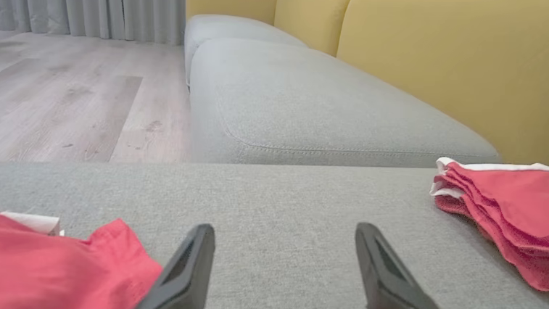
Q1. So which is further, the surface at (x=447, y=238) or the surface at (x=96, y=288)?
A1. the surface at (x=447, y=238)

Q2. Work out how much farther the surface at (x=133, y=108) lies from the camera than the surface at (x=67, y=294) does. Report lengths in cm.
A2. around 149.3 cm

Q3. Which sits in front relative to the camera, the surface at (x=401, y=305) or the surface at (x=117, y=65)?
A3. the surface at (x=401, y=305)

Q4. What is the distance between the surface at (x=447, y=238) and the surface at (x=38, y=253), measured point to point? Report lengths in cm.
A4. around 26.7 cm

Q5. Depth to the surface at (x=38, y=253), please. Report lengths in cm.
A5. around 16.5 cm

